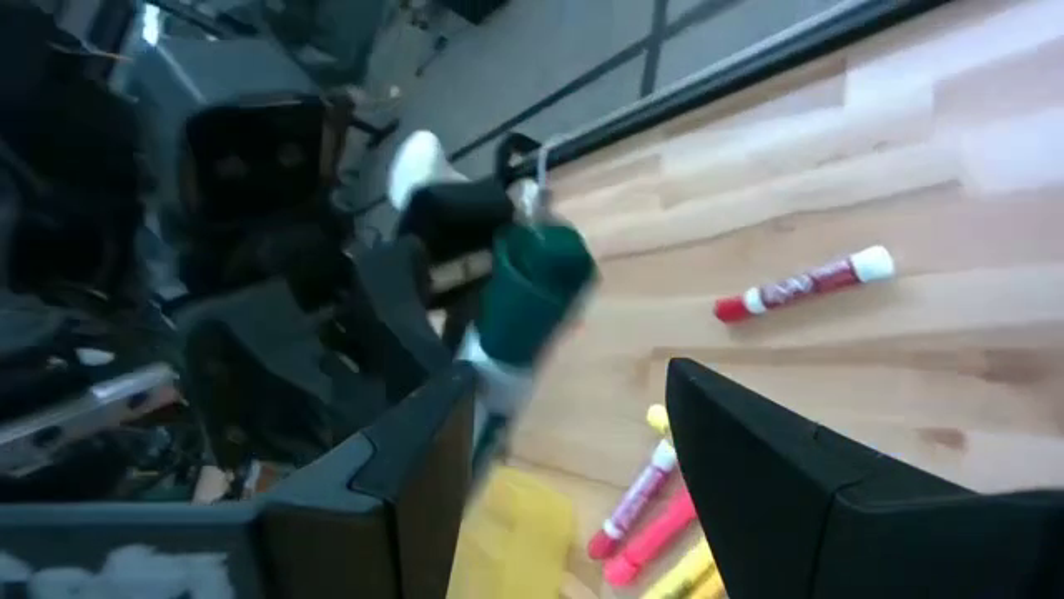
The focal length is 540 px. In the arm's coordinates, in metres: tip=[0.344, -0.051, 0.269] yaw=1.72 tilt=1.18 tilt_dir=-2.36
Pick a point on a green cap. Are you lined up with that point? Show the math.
Green cap: at (536, 288)
Spot straight below the gripper: (579, 389)
Offset right in the picture ~ 0.013 m (measured parallel to the ground, though from here the point appears left of the landing spot)
Offset up in the picture ~ 0.010 m
Picture right, in the arm's axes = (cos(yaw), sin(yaw)) = (cos(1.72), sin(1.72)) = (-0.149, 0.989)
Picture up, in the arm's axes = (-sin(yaw), cos(yaw)) = (-0.989, -0.149)
Move = offset right * picture right + offset up * picture up = 0.013 * (-0.149, 0.989) + 0.010 * (-0.989, -0.149) = (-0.012, 0.011) m
Goal = tip + move = (0.344, -0.051) + (-0.012, 0.011) = (0.332, -0.040) m
Distance to move = sqrt((-0.012)**2 + 0.011**2) = 0.016 m
Lined up (within 0.02 m)? 0.016 < 0.02, so yes
